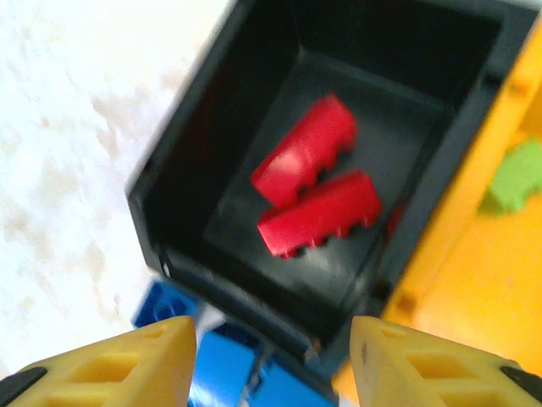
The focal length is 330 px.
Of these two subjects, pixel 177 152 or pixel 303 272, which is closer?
pixel 177 152

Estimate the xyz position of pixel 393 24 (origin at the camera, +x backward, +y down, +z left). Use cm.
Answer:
(-16.1, -8.9, -6.0)

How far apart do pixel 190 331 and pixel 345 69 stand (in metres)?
0.188

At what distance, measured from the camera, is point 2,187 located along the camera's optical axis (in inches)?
10.55

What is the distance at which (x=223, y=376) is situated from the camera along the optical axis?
17.7 centimetres

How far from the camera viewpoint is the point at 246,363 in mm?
175

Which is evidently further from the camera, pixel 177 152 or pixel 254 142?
pixel 254 142

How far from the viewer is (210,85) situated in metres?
0.153

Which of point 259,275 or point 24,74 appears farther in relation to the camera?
point 24,74

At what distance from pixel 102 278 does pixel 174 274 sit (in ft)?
0.293

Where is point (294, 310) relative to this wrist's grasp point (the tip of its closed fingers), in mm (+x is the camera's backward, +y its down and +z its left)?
(-81, 19, -12)

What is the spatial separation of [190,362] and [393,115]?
0.180 meters

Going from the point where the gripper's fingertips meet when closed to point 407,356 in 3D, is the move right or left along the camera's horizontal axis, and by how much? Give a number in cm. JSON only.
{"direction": "right", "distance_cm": 2.8}

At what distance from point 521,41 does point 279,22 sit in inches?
4.38

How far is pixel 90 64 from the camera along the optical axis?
0.873 ft

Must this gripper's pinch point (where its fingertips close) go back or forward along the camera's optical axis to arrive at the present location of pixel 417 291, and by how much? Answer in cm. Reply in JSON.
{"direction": "forward", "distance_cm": 2.4}

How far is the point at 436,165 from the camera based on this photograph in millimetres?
123

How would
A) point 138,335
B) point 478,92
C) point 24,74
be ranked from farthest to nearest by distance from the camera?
point 24,74
point 478,92
point 138,335

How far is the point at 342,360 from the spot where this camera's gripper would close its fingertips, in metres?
0.068

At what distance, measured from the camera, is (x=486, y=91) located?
0.122 m

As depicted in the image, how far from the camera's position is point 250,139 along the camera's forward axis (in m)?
0.216

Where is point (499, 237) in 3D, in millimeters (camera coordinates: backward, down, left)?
(-181, 17, -126)

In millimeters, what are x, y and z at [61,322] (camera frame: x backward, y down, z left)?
(-239, 84, 152)

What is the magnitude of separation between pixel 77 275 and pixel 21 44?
20.9 centimetres

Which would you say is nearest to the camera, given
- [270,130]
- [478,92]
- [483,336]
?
[478,92]

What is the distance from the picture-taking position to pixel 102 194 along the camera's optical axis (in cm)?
24.6
